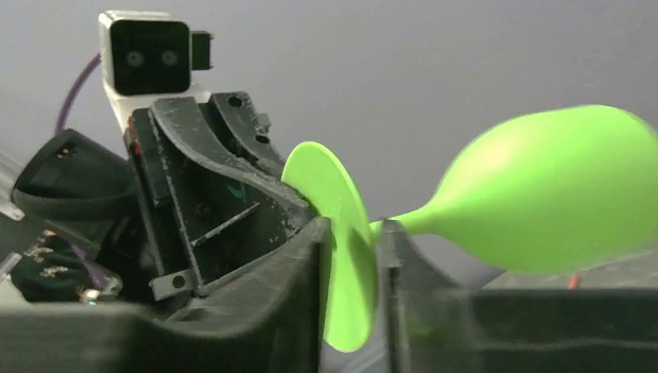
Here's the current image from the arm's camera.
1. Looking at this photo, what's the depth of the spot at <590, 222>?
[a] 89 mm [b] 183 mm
[b] 183 mm
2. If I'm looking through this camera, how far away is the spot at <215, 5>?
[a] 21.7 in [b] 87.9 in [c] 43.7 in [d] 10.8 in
[a] 21.7 in
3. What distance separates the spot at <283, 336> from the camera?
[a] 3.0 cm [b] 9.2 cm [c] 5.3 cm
[b] 9.2 cm
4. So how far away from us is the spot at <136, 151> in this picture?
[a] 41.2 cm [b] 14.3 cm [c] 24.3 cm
[c] 24.3 cm
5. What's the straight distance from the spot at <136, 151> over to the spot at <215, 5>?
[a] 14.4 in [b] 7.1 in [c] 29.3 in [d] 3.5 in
[a] 14.4 in
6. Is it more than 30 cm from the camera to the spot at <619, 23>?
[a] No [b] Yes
[b] Yes
